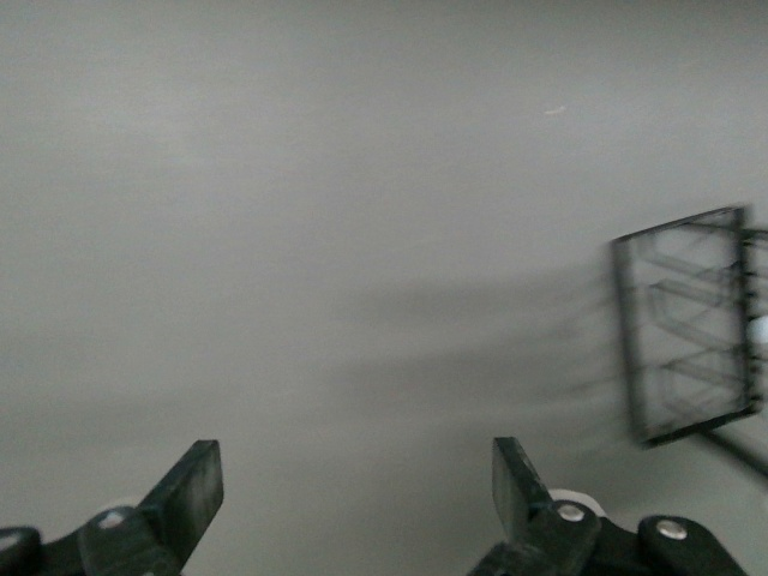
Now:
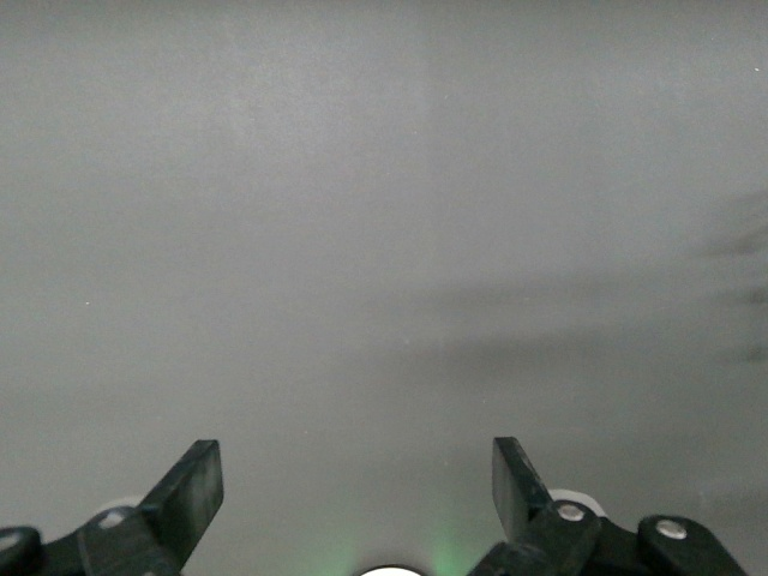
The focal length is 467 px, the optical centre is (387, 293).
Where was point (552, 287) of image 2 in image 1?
[316, 376]
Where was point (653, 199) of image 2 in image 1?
[440, 265]
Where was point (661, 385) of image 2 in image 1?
[468, 495]
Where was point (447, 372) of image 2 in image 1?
hidden
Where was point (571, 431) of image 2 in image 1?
[357, 556]
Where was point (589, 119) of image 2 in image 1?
[349, 159]
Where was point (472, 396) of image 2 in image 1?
[219, 518]
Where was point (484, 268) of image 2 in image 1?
[220, 352]
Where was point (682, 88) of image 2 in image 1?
[466, 125]
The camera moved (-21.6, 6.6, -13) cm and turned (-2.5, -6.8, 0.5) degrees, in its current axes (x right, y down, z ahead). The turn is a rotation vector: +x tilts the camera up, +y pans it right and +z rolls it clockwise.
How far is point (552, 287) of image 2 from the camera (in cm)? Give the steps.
Match in image 1: (316, 376)
Lens distortion: small
Corrected for the turn = (316, 376) rotated by (2.5, 6.8, -0.5) degrees = (373, 355)
Parallax in x = 373 − 552 = -179 px
Pixels from centre = 373 − 387 = -14 px
Depth = (focal length × move right − pixels from centre × move ahead) / parallax = (467 × (-21.6) − (-14) × (-13)) / (-179) = (-10087.2 − 182) / (-179) = -10269.2 / (-179) = 57.4 cm
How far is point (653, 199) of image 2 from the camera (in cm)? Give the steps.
Match in image 1: (440, 265)
Lens distortion: small
Corrected for the turn = (440, 265) rotated by (2.5, 6.8, -0.5) degrees = (497, 243)
Parallax in x = 497 − 653 = -156 px
Pixels from centre = 497 − 387 = 110 px
Depth = (focal length × move right − pixels from centre × move ahead) / parallax = (467 × (-21.6) − 110 × (-13)) / (-156) = (-10087.2 − (-1430)) / (-156) = -8657.2 / (-156) = 55.5 cm
